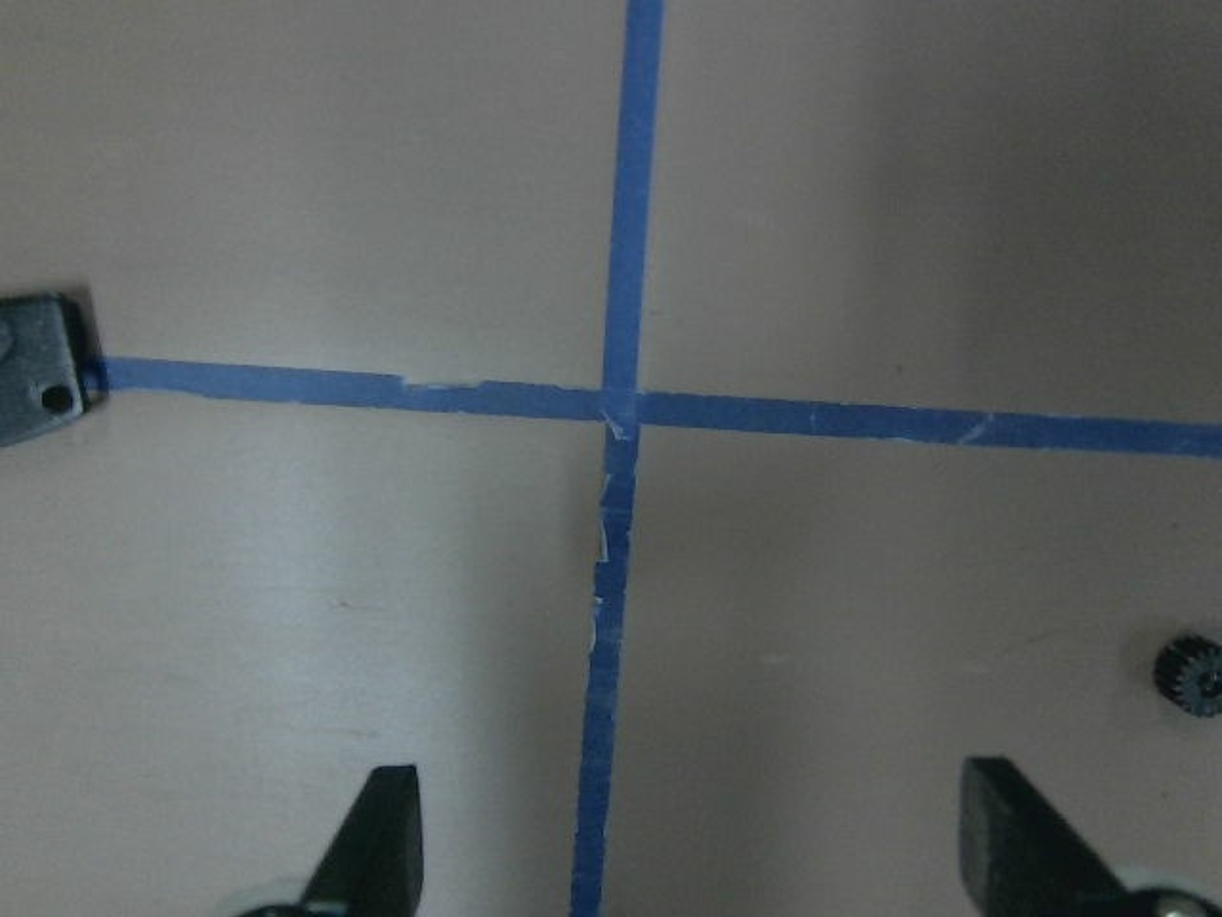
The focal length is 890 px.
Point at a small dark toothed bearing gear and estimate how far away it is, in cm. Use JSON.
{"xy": [1190, 660], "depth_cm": 26.3}
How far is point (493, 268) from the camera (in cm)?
25.0
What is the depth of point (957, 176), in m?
0.25
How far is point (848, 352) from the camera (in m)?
0.25
